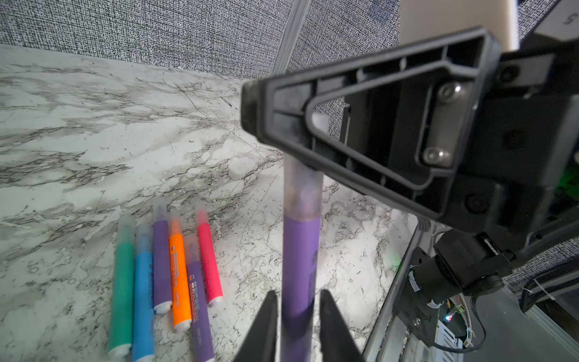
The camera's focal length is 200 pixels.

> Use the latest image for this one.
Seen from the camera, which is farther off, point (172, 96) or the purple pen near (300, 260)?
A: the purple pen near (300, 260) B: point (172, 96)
B
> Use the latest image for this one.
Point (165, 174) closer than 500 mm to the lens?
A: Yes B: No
A
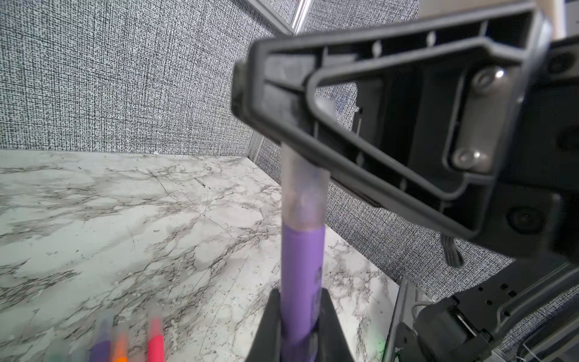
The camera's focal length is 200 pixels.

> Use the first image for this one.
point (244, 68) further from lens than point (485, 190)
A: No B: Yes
B
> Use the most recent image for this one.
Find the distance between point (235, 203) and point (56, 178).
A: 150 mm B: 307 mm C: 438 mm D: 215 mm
B
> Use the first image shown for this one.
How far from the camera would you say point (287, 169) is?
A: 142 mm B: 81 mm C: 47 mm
B
